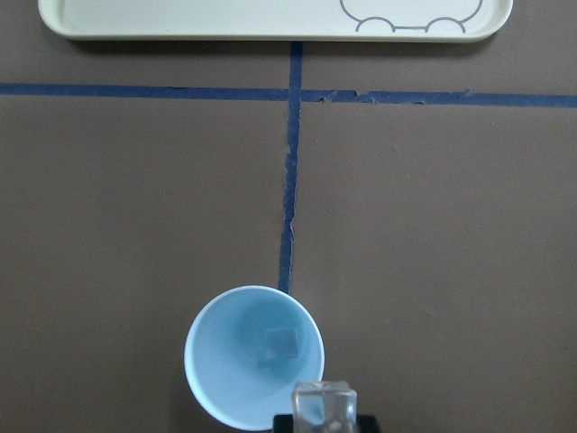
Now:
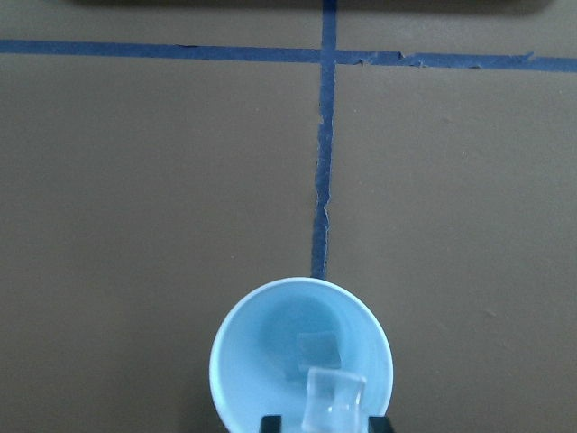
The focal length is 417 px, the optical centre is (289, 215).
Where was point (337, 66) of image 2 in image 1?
[302, 103]
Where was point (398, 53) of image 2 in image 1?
[354, 92]
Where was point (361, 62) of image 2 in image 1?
[322, 100]
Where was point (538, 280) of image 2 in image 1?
[470, 284]
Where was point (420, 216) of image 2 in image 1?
[370, 231]
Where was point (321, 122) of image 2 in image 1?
[288, 151]
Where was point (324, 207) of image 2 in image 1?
[289, 224]
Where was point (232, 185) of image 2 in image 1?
[213, 205]
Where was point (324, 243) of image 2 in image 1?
[289, 253]
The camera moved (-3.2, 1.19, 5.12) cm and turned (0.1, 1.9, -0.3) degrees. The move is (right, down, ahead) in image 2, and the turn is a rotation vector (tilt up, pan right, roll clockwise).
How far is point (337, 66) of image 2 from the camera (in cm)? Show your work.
Match in image 1: (302, 103)
Lens distortion: small
With the camera's turn undone = (302, 103) rotated by (-0.1, -1.9, 0.3) degrees = (289, 104)
Parallax in x = 289 - 337 = -48 px
Pixels from centre = 289 - 289 = 0 px
Depth = (focal length × move right - pixels from centre × move ahead) / parallax = (417 × (-3.2) - 0 × 5.12) / (-48) = (-1334.4 - 0) / (-48) = -1334.4 / (-48) = 27.8 cm
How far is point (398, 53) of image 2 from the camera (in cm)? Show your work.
Match in image 1: (354, 92)
Lens distortion: small
With the camera's turn undone = (354, 92) rotated by (-0.1, -1.9, 0.3) degrees = (341, 94)
Parallax in x = 341 - 398 = -57 px
Pixels from centre = 341 - 289 = 52 px
Depth = (focal length × move right - pixels from centre × move ahead) / parallax = (417 × (-3.2) - 52 × 5.12) / (-57) = (-1334.4 - 266.24) / (-57) = -1600.64 / (-57) = 28.1 cm
